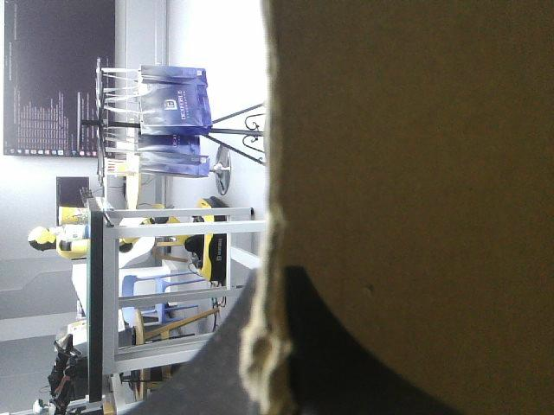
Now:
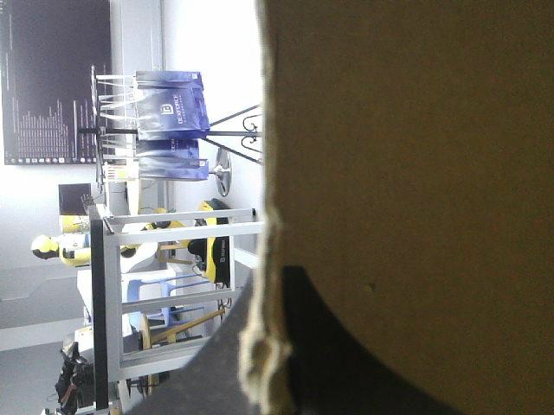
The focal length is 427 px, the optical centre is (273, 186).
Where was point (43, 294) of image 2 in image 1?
[37, 286]
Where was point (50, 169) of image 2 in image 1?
[49, 161]
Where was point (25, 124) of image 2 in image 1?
[26, 115]
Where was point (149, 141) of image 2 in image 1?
[151, 135]
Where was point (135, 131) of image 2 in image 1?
[137, 125]
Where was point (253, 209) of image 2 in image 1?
[251, 208]
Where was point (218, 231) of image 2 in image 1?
[217, 228]
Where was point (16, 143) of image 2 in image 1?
[15, 134]
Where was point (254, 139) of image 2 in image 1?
[255, 138]
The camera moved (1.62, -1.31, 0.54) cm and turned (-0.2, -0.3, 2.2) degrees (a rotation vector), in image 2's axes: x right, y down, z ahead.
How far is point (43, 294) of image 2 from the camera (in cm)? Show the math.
Match in image 1: (37, 286)
Lens distortion: small
With the camera's turn undone = (37, 286) rotated by (0.2, 0.3, -2.2) degrees = (44, 293)
Disparity in x = 44 − 43 = 1 px, too small to triangulate
Estimated depth ≈ 532.6 cm
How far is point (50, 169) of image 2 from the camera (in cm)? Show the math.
Match in image 1: (49, 161)
Lens distortion: small
With the camera's turn undone = (49, 161) rotated by (0.2, 0.3, -2.2) degrees = (51, 168)
Disparity in x = 51 − 50 = 1 px, too small to triangulate
Estimated depth ≈ 545.4 cm
